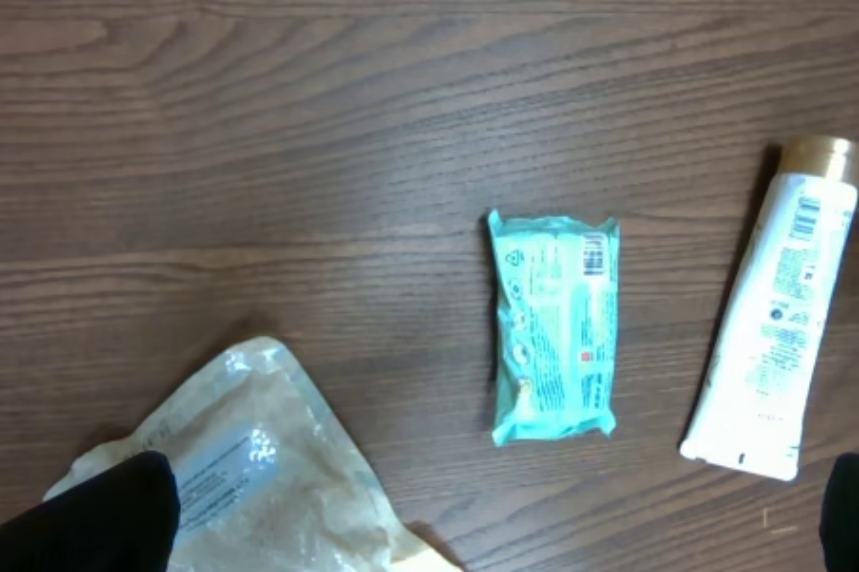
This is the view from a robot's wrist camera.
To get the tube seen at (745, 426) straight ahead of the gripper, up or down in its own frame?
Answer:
Down
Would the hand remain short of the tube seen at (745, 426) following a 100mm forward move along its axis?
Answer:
Yes
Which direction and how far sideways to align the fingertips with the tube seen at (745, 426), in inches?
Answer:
6.2in to the right
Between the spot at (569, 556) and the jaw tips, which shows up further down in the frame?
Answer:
The spot at (569, 556)
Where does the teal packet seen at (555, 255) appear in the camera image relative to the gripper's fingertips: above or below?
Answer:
Above
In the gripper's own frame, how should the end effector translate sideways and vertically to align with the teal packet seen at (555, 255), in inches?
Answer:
1.4in to the right; 2.9in down
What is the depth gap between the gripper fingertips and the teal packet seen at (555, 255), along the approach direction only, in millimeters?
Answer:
~245mm
